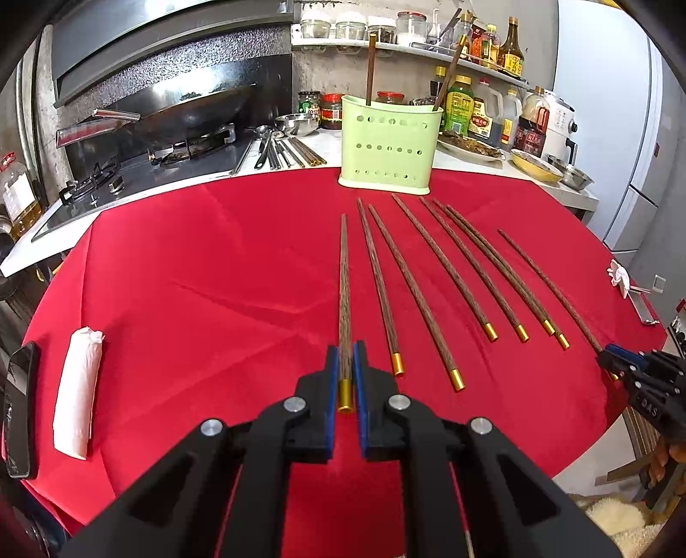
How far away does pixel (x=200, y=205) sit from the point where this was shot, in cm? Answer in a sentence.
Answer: Along the camera's viewing axis, pixel (x=200, y=205) is 33.8 cm out.
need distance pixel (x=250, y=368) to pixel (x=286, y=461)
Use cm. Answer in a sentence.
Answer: From pixel (x=250, y=368) to pixel (x=286, y=461) it is 12.4 cm.
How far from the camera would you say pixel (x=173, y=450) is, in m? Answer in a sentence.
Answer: In camera coordinates, pixel (x=173, y=450) has a depth of 0.051 m.
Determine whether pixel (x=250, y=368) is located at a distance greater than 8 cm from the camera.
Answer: Yes
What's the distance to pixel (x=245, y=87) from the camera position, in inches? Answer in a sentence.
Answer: Looking through the camera, pixel (x=245, y=87) is about 17.1 in away.
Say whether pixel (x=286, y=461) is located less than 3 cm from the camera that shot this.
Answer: No
